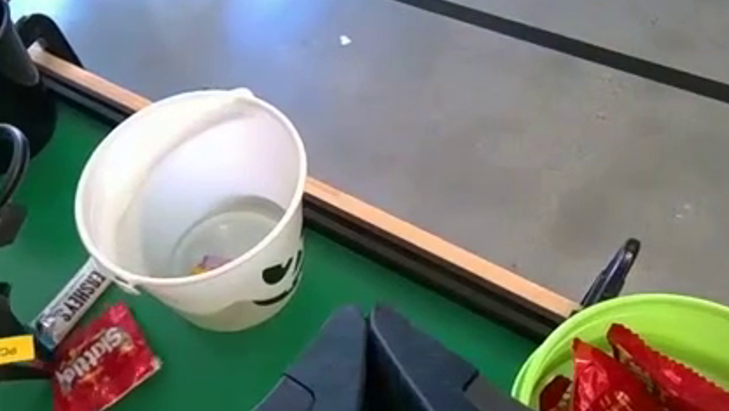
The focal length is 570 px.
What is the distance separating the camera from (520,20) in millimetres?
1922

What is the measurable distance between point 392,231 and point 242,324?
0.436 ft

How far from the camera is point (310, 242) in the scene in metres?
0.45

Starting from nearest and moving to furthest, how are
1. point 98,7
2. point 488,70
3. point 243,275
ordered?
point 243,275 → point 488,70 → point 98,7

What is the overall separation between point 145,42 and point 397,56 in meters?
0.91

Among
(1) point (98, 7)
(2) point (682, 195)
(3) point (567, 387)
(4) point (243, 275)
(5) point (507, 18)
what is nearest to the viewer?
(3) point (567, 387)

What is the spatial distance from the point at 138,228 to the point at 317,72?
59.42 inches

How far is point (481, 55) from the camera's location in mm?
1836

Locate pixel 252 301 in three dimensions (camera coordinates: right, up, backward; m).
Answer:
(-0.075, -0.064, -0.372)

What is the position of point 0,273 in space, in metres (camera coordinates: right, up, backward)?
(-0.303, -0.057, -0.444)

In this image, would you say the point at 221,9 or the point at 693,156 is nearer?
the point at 693,156

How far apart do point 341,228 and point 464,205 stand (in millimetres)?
1112

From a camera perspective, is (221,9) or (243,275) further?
(221,9)

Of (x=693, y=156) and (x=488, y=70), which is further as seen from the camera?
(x=488, y=70)

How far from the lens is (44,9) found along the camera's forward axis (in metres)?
2.17

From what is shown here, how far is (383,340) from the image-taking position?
3.35 inches

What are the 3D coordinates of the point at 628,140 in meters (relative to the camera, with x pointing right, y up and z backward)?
(0.712, 0.174, -1.616)

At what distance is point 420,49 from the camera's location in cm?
187.1

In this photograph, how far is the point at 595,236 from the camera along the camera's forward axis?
4.755ft

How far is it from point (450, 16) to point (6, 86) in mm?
1688

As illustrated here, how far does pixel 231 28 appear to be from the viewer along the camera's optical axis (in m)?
2.00

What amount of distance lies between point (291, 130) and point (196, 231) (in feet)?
0.47

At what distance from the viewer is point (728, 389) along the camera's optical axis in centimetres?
30.9
